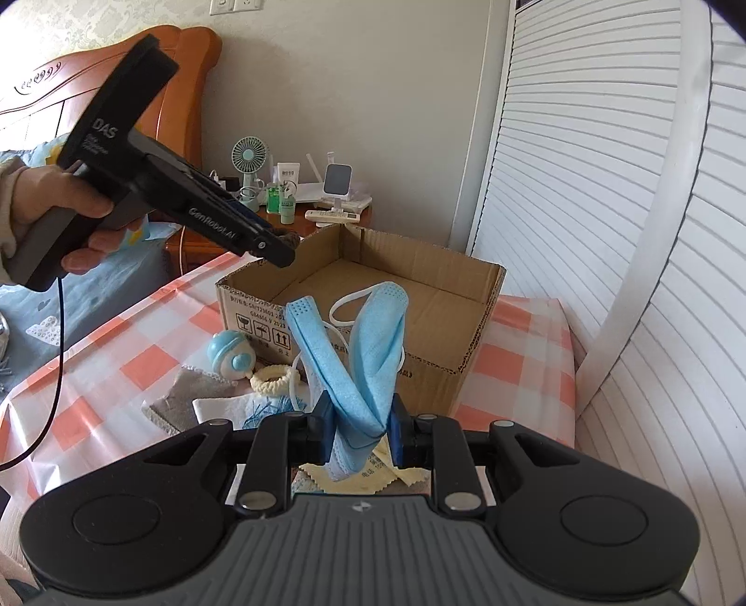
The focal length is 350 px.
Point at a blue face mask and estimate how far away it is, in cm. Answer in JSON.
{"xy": [361, 394], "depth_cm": 13.6}
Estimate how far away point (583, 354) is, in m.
0.42
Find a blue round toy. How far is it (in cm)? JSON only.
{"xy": [231, 356], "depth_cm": 30.2}
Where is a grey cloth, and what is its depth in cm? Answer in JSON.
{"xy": [172, 413], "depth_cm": 25.9}
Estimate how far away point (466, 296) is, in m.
0.47
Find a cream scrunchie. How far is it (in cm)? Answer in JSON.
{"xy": [270, 379], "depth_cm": 31.5}
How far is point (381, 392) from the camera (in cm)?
13.5
